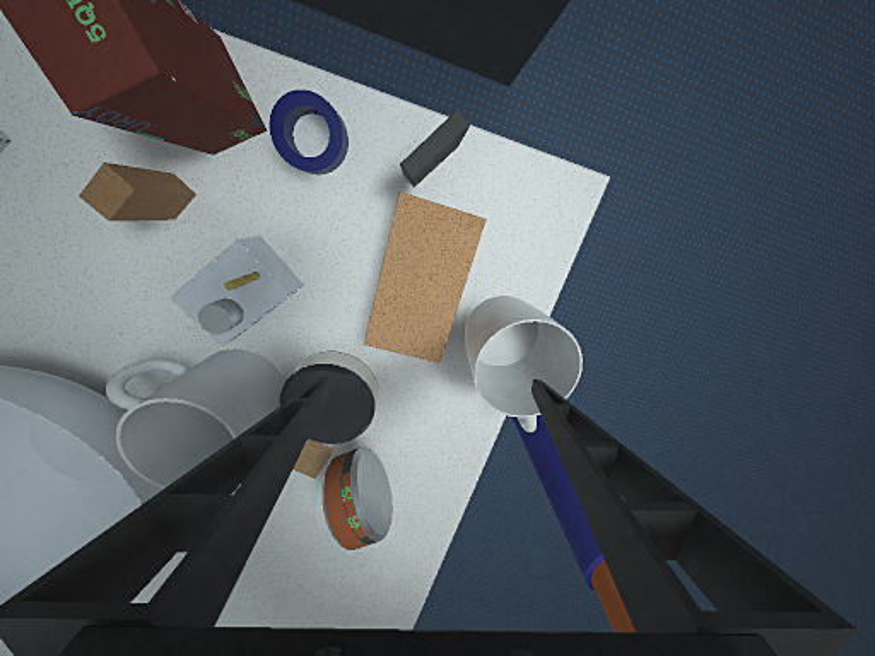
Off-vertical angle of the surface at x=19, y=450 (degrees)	64 degrees
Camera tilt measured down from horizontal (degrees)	70 degrees
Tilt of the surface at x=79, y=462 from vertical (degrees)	90 degrees
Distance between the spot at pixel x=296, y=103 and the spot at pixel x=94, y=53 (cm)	10 centimetres
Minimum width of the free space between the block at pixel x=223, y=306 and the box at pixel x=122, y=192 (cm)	5 centimetres
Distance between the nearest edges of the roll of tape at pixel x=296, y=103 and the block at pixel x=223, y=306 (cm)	6 centimetres
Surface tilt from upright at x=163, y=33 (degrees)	0 degrees
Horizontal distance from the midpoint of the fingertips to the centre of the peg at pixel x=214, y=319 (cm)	16 centimetres
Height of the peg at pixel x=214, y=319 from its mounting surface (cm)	2 centimetres
